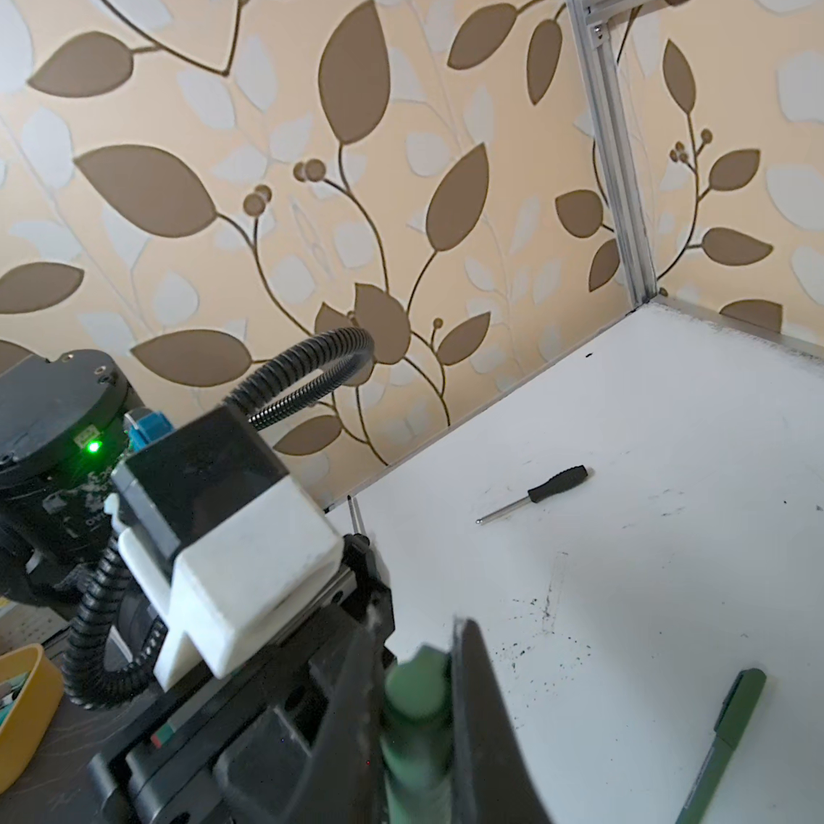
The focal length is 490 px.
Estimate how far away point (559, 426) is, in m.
0.678
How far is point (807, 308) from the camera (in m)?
0.605
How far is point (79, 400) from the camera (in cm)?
17.2
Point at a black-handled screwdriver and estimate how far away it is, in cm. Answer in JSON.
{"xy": [570, 477], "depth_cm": 58.3}
